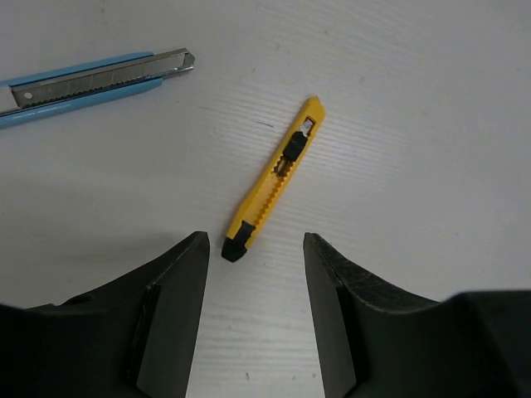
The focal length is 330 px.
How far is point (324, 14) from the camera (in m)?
0.18
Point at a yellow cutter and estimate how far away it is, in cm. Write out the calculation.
Pixel: (259, 203)
Endpoints: (225, 258), (320, 104)
Apparent span = √((320 - 225)² + (258 - 104)²) = 181 px
Real span ≈ 10.1 cm
Distance = focal length × real span / apparent span = 330 × 10.1 / 181 = 18.4 cm
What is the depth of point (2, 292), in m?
0.15
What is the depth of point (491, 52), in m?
0.22
